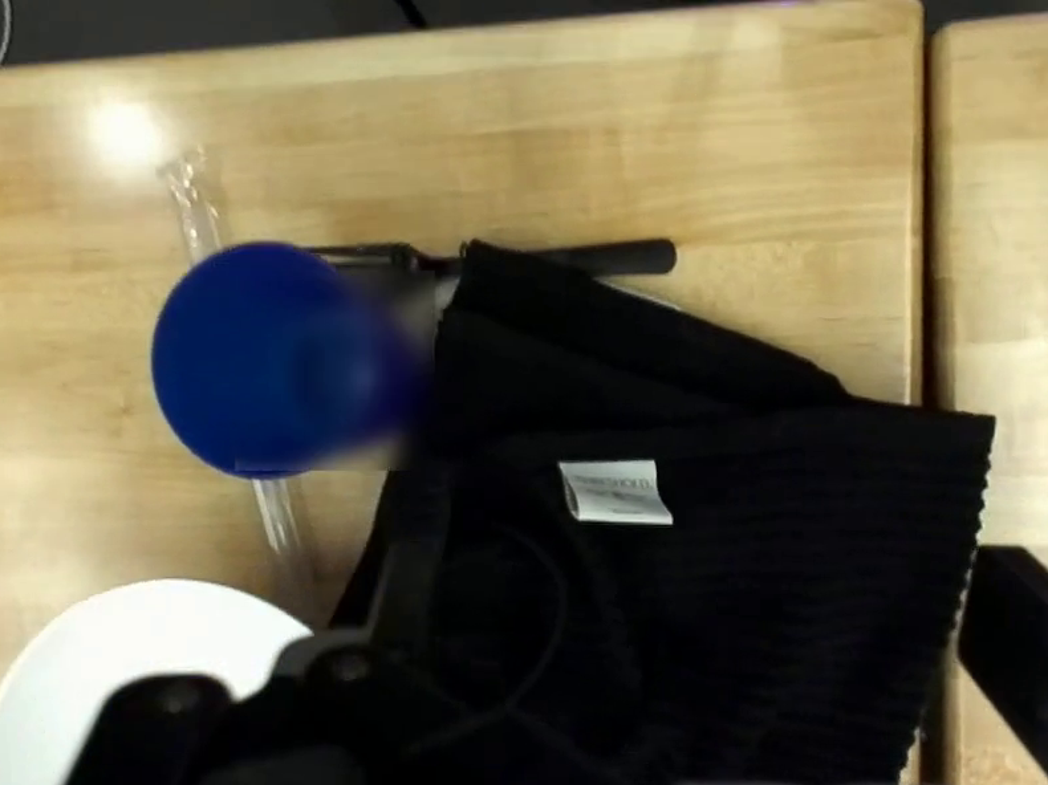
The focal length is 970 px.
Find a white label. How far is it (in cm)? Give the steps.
Position in the image: (612, 485)
Edge pixels: (567, 492), (658, 492)
Size in pixels = 658 - 567 = 91 px
True size ≈ 3.6 cm
Distance = focal length × true size / size in pixels = 970 × 3.6 / 91 = 38.4 cm
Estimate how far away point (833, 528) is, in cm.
36.9
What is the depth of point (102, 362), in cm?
46.0
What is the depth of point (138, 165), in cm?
45.5
